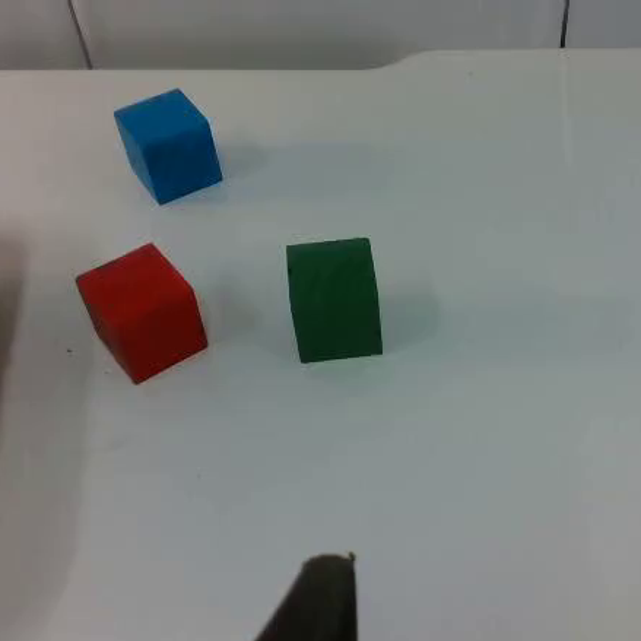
Q1. Were this image turned on its side clockwise, would the green cube at (330,273) be shown below or above the blue cube at (165,132)?
A1. Below

Q2. With pixel x increasing to the right, is the image centre's x minus the red cube at (142,305)'s x-coordinate positive or negative?
A2. Positive

Q3. Would the blue cube at (165,132) be in the half of this photo touching the neighbouring image if the neighbour went on the left?
A3. Yes

Q4. If I pad the canvas so the red cube at (142,305) ends up centred, which side needs no padding, left or right?
A4. Right

